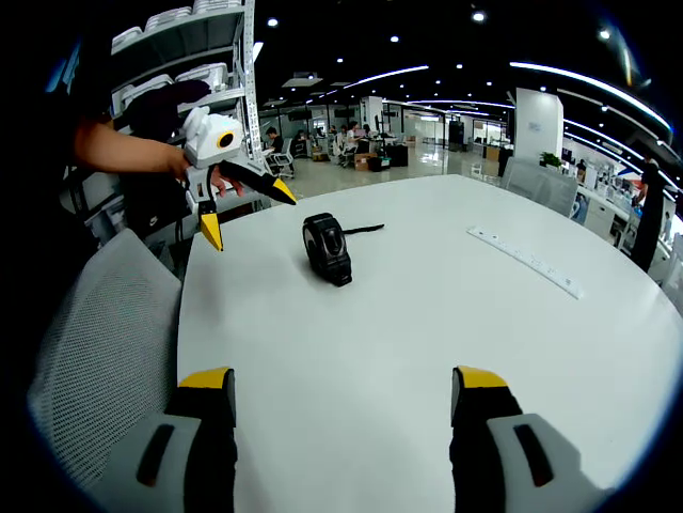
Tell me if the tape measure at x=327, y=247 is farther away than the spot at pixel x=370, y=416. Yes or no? yes
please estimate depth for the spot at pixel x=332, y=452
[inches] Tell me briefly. From the lens, the spot at pixel x=332, y=452 is about 5.5 in away.
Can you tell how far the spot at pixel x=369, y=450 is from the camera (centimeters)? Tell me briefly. The camera is separated from the spot at pixel x=369, y=450 by 14.1 cm.
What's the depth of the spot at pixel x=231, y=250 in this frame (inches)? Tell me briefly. In this image, the depth of the spot at pixel x=231, y=250 is roughly 17.3 in.
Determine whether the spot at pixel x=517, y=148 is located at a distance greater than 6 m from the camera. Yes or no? no
